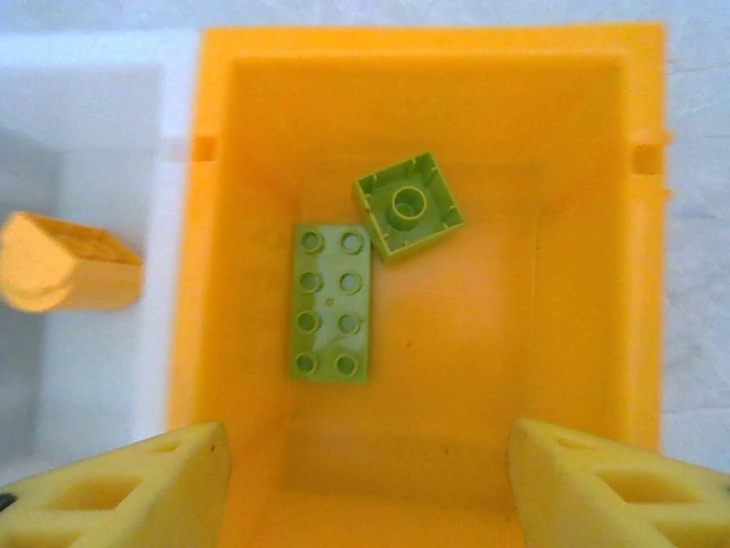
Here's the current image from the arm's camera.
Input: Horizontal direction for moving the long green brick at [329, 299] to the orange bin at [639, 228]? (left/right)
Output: right
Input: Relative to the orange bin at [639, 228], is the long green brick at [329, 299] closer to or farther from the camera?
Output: farther
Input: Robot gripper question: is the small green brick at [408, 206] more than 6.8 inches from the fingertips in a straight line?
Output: no
